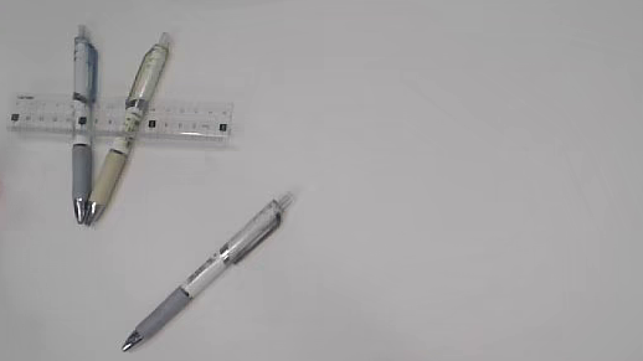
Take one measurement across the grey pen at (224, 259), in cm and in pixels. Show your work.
True span ≈ 14.8 cm
Endpoints: (125, 350), (292, 198)
Span in the image = √((292 - 125)² + (350 - 198)²) = 226 px
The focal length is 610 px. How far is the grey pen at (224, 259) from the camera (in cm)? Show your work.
Depth = focal length × true span / span in the image = 610 × 14.8 / 226 = 39.9 cm
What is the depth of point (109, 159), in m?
0.418
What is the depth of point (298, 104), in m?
0.423
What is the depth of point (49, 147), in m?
0.435
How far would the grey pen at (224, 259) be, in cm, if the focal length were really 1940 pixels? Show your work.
Depth = focal length × true span / span in the image = 1940 × 14.8 / 226 = 127.0 cm
